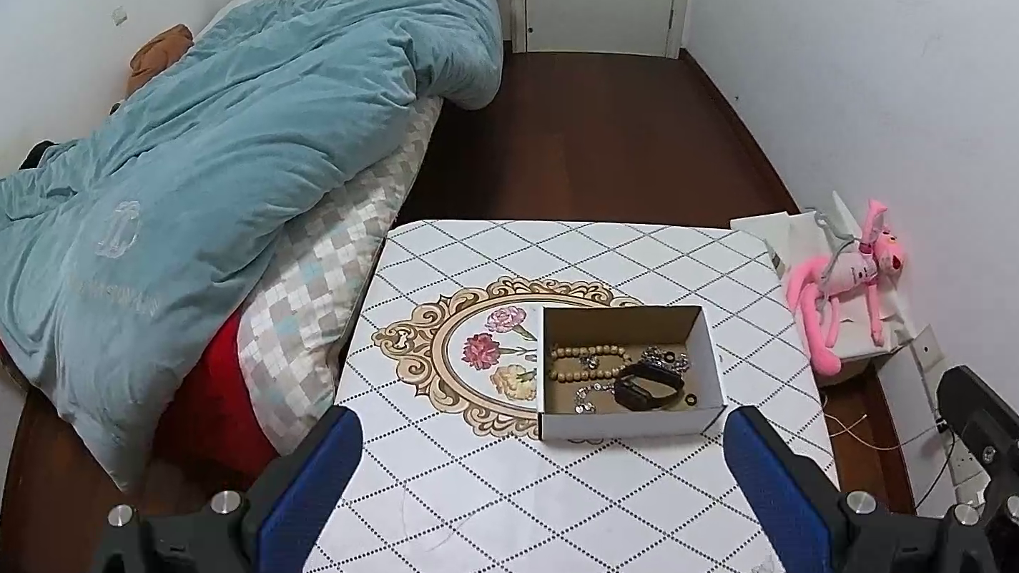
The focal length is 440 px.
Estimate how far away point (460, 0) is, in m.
1.232
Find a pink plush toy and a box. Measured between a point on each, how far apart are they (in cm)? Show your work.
Pink plush toy: at (820, 280), depth ≈ 83.7 cm
Box: at (677, 328), depth ≈ 47.6 cm
Difference in the image plane ≈ 47.3 cm
Depth difference = 83.7 - 47.6 = 36.1 cm
Straight-line distance = √(difference in the image plane² + depth difference²) = √(47.3² + 36.1²) = 59.5 cm
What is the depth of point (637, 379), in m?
0.470
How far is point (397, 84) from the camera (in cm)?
67.2
